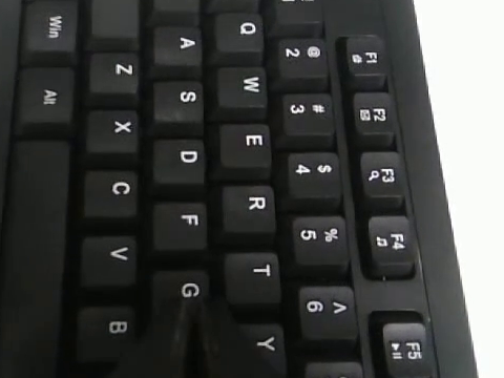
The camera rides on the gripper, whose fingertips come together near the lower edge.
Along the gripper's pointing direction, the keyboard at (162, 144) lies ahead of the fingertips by 1.8 inches.
